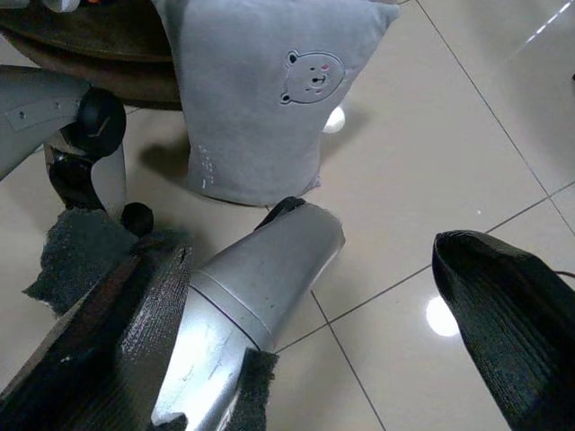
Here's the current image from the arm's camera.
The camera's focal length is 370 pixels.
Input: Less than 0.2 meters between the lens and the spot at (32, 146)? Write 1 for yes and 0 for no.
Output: 0
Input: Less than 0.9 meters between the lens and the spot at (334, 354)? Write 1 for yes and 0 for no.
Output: 1
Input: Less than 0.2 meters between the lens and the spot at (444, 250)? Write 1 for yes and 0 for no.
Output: 1
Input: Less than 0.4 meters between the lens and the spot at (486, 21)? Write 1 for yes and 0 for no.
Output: 0
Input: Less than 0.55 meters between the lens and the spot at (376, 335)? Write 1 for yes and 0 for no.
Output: 0
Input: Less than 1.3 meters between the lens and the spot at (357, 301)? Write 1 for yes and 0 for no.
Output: 1
